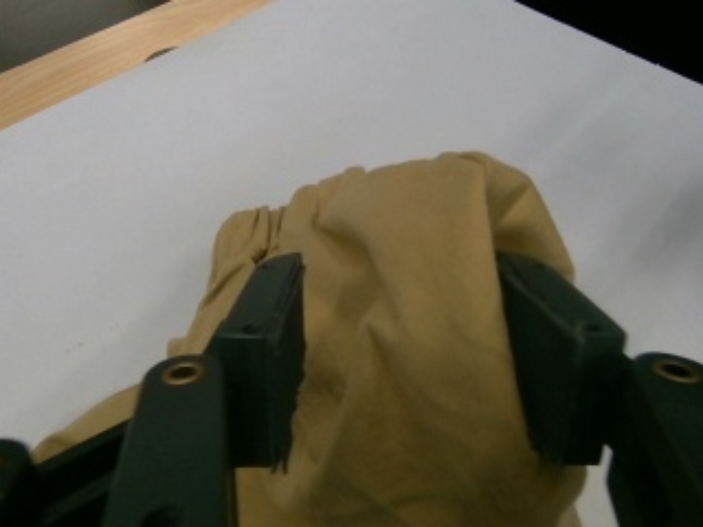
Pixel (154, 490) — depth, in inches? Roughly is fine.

2

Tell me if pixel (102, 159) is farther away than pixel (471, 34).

no

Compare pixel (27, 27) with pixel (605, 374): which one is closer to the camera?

pixel (605, 374)

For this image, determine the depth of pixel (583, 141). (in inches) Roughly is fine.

12

